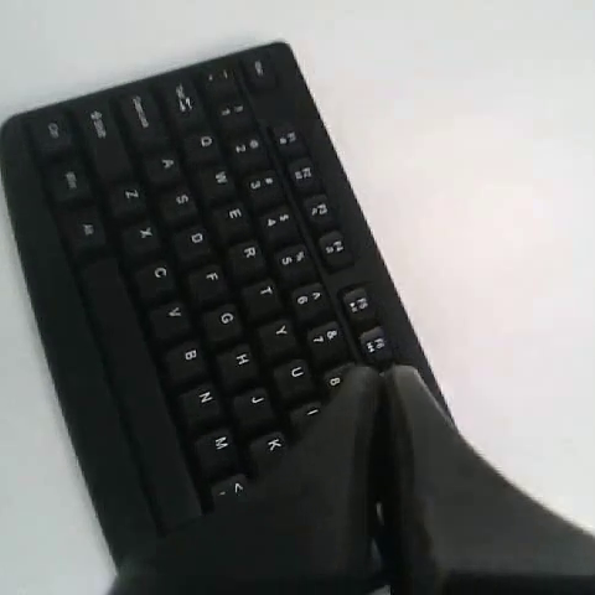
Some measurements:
In this image, the depth of the keyboard seen at (210, 285) is roughly 25.6 cm.
The arm's lateral step to align the jaws with the keyboard seen at (210, 285) is 6.8 cm to the left.
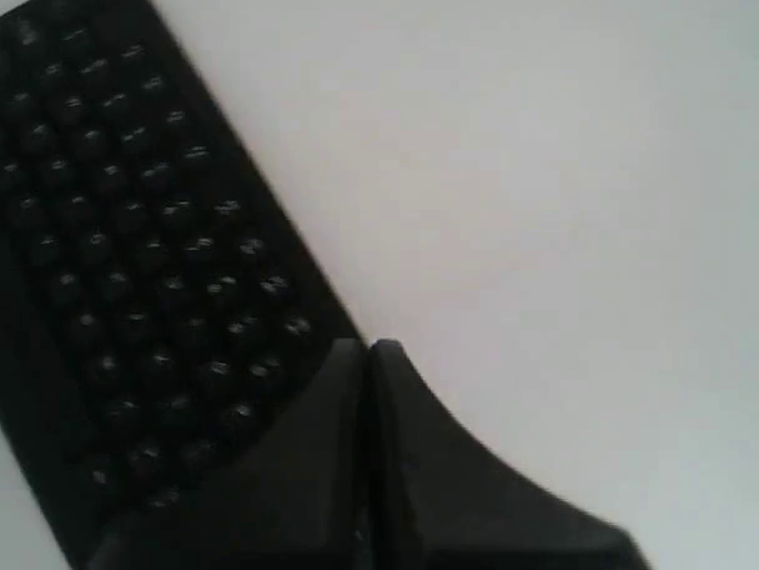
In this image, the depth of the keyboard seen at (150, 310) is roughly 24.3 cm.
The arm's lateral step to align the jaws with the keyboard seen at (150, 310) is 8.2 cm to the left.
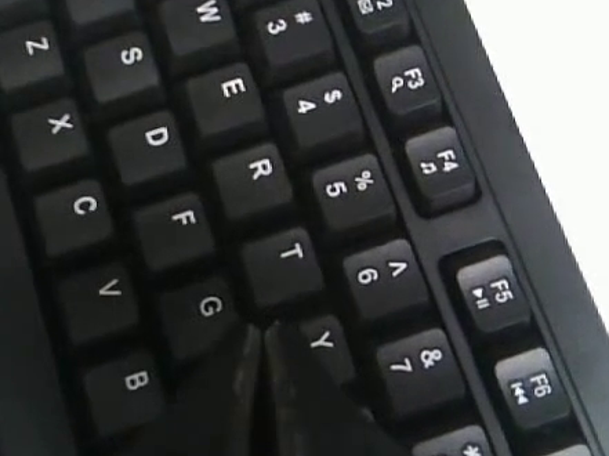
In this image, the depth of the keyboard seen at (138, 134) is roughly 14.3 cm.
The arm's lateral step to align the jaws with the keyboard seen at (138, 134) is 2.5 cm to the left.
